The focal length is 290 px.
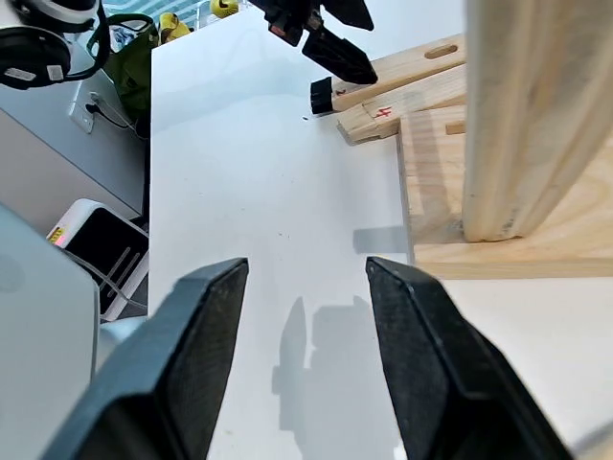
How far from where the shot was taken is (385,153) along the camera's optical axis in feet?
0.857

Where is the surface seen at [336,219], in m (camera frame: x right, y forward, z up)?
(0.026, 0.242, 0.023)

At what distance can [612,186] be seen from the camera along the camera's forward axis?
6.72 inches

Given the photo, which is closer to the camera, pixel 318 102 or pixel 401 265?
pixel 401 265

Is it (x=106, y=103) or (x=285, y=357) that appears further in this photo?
(x=106, y=103)

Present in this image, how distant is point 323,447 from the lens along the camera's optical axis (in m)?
0.174

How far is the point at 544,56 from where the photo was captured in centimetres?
8.3

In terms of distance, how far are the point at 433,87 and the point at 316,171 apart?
0.407ft

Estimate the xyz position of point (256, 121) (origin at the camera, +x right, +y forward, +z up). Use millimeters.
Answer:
(-56, 326, 141)

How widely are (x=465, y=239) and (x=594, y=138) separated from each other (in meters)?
0.086

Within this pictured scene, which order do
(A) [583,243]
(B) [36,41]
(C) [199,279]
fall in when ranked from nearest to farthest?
(C) [199,279] < (A) [583,243] < (B) [36,41]

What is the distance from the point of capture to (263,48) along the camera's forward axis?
0.386 meters

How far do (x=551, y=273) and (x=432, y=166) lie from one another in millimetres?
101

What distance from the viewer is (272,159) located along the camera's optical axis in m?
0.293

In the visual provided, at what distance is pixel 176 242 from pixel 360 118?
0.681 feet

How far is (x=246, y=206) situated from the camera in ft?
0.900

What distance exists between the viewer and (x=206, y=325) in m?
0.066

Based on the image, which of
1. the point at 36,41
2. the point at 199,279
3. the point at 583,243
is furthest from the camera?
the point at 36,41

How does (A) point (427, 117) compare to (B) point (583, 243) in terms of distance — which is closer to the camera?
(B) point (583, 243)

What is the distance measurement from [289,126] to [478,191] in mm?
221

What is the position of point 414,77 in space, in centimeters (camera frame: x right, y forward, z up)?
(10.1, 27.2, 15.9)

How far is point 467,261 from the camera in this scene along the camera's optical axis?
0.176 metres

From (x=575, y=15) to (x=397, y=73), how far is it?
0.231 metres
